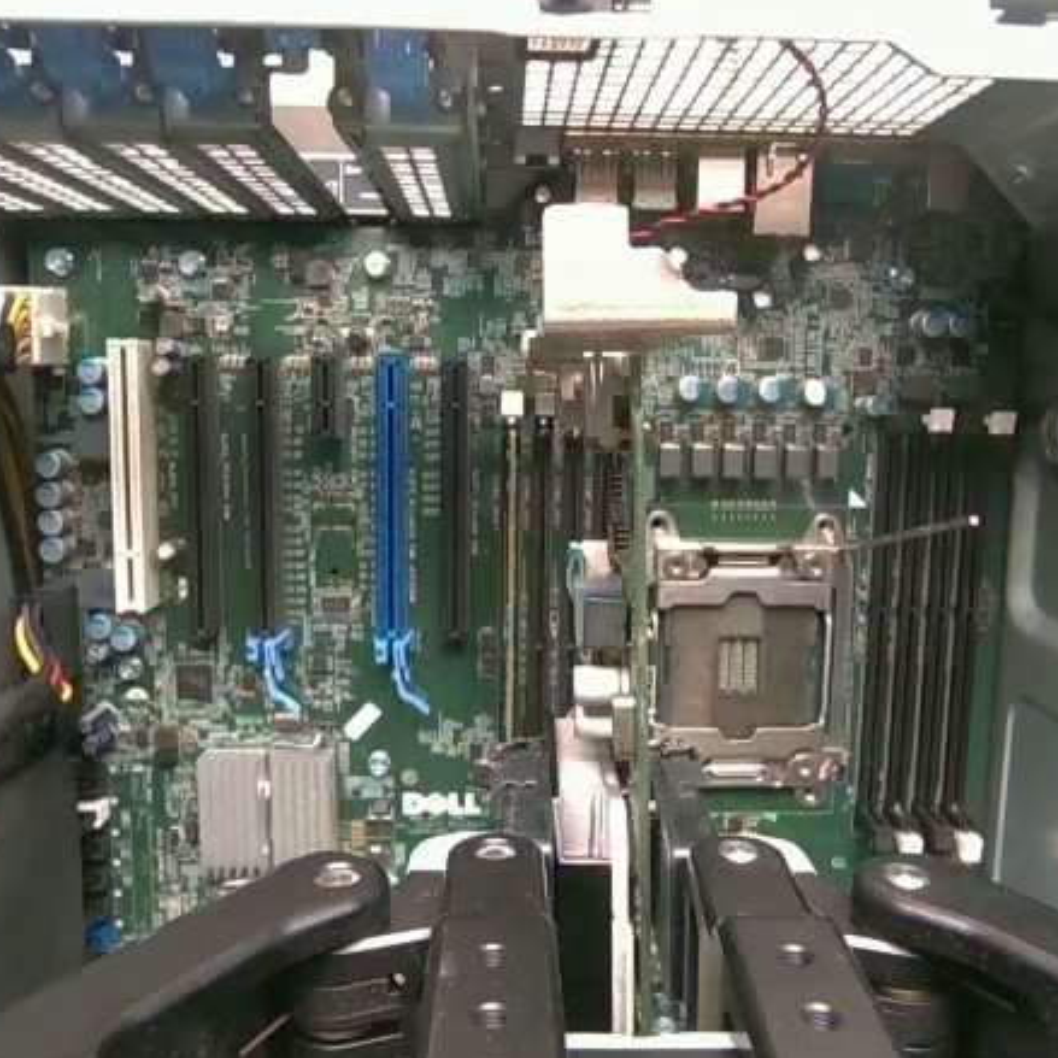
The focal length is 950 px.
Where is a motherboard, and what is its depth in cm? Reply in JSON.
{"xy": [365, 550], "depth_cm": 31.1}
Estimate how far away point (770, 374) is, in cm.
31.1
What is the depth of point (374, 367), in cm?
30.1
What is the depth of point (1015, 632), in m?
0.319
